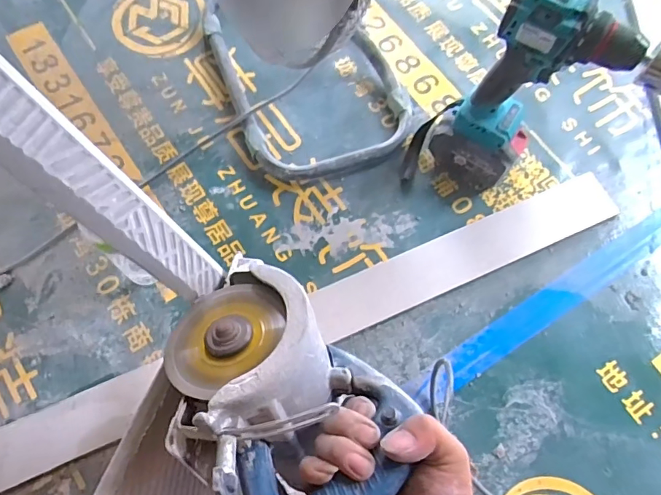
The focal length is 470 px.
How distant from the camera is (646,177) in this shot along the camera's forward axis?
757 mm

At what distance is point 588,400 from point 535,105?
46.5cm

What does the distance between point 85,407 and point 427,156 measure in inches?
23.23

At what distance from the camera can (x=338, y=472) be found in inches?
11.43

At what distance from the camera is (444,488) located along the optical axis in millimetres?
283

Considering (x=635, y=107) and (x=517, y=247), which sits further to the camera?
(x=635, y=107)

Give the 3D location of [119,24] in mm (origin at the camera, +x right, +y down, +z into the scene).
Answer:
(-357, -370, 829)

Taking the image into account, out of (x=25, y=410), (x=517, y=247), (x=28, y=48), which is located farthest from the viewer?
(x=28, y=48)

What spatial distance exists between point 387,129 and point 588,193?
31.1cm

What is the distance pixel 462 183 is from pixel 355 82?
238mm

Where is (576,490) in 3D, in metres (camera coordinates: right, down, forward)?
(0.305, 0.304, 0.574)

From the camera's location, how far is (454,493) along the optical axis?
282 mm

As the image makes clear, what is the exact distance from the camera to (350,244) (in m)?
0.688

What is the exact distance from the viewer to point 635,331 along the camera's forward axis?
2.174 feet

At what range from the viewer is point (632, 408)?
0.621 meters

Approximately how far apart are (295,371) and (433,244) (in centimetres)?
42.6

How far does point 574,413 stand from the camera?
61.0 centimetres

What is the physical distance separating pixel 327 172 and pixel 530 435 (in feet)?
1.485

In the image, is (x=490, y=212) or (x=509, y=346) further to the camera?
(x=490, y=212)

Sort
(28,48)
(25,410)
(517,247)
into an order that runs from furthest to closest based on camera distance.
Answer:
(28,48) → (517,247) → (25,410)

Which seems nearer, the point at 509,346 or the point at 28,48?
the point at 509,346

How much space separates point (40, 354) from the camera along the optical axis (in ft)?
1.984

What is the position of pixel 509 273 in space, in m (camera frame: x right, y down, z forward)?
(0.252, 0.040, 0.685)
